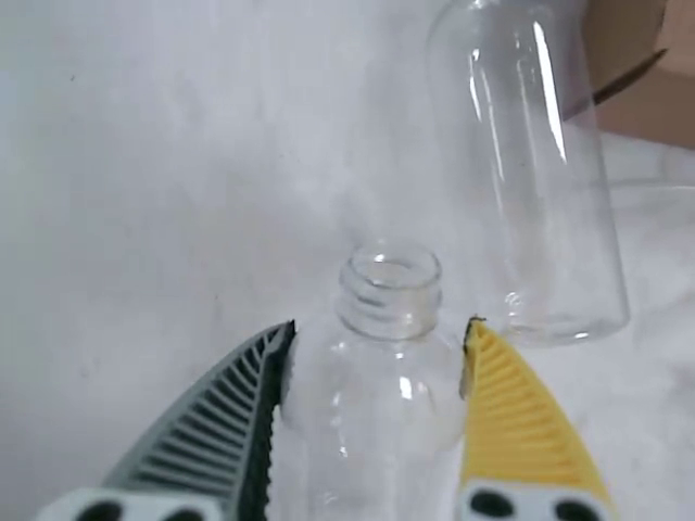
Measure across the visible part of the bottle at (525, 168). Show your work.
Real span ≈ 5.1 cm
Edge pixels: (445, 180), (602, 158)
Apparent span = √((602 - 445)² + (180 - 158)²) = 159 px
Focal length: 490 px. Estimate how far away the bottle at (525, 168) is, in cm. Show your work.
Distance from the camera = focal length · real span / apparent span = 490 · 5.1 / 159 = 15.7 cm
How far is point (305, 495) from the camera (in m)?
0.154
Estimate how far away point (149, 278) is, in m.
0.169
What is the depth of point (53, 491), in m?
0.173
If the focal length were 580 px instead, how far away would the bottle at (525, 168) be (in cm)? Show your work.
Distance from the camera = focal length · real span / apparent span = 580 · 5.1 / 159 = 18.6 cm
